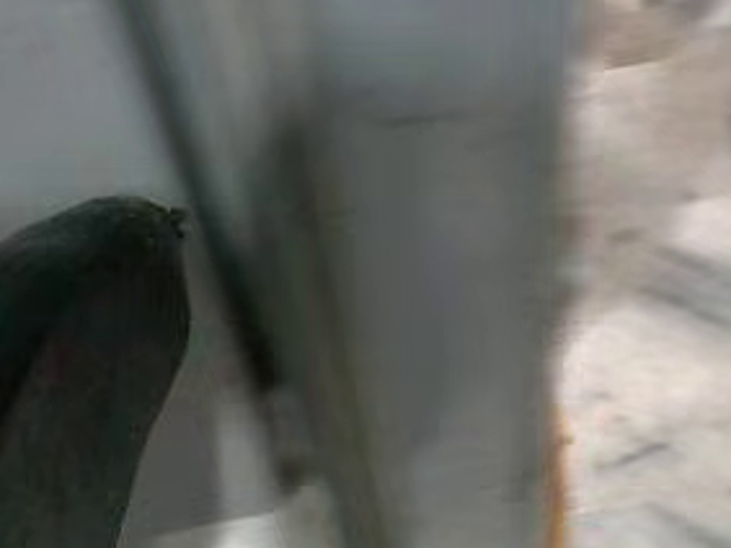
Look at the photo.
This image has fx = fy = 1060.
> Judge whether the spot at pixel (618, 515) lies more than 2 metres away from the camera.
No.
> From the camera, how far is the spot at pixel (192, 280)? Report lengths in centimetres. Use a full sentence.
The distance between the lens and the spot at pixel (192, 280) is 11.8 centimetres.
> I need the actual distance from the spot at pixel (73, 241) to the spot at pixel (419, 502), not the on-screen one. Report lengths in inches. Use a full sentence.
The distance separating the spot at pixel (73, 241) and the spot at pixel (419, 502) is roughly 3.5 inches.
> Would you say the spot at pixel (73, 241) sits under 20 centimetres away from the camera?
Yes.
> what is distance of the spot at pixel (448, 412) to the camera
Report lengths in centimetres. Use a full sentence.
From the viewpoint of this photo, the spot at pixel (448, 412) is 14.8 centimetres away.
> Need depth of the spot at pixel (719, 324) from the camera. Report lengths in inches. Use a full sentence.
The spot at pixel (719, 324) is at a depth of 38.3 inches.
